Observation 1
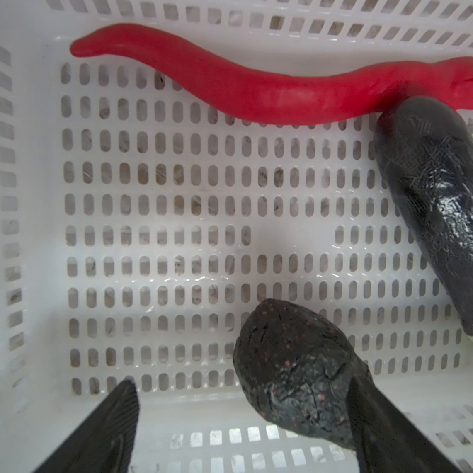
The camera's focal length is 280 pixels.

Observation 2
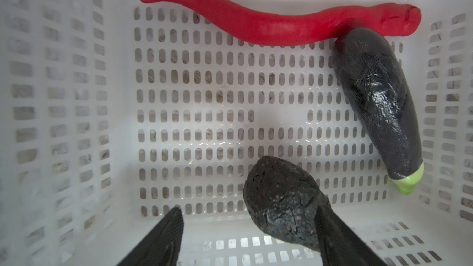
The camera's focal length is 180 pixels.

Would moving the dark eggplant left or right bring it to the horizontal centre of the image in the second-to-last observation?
left

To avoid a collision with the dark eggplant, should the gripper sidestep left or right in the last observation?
left

